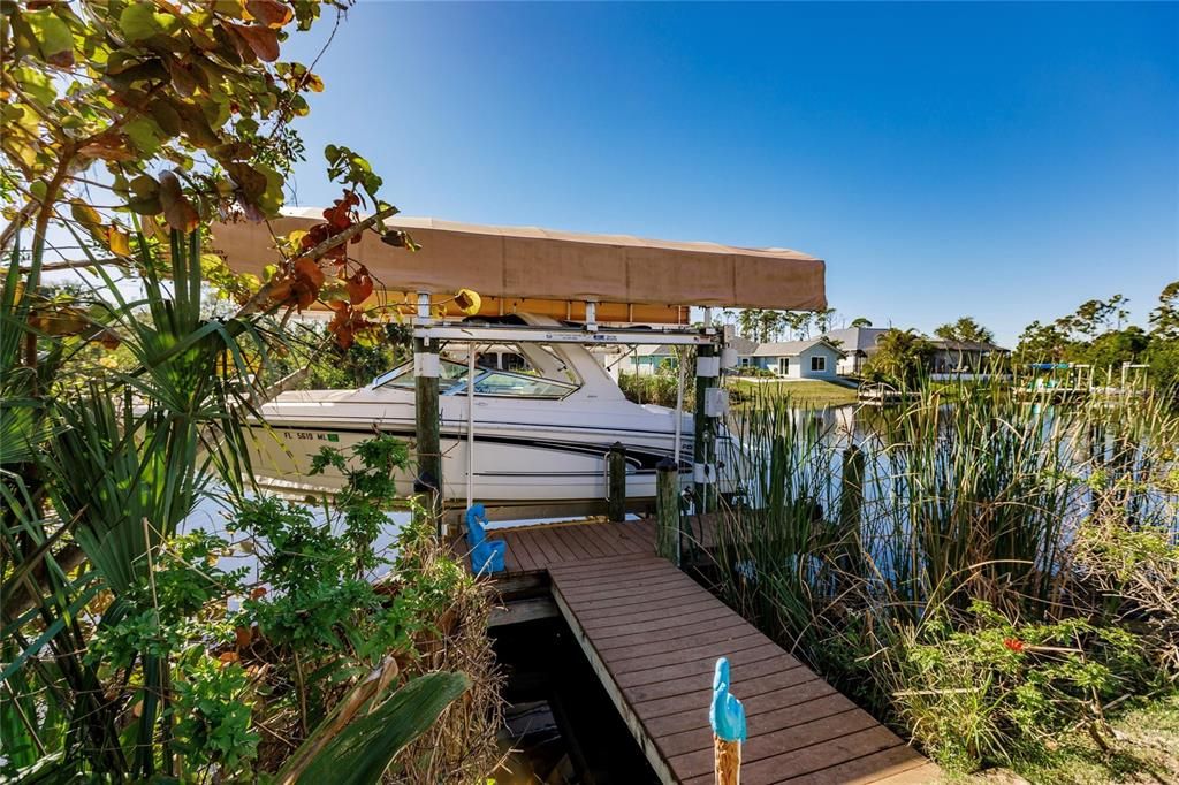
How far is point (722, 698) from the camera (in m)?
1.248
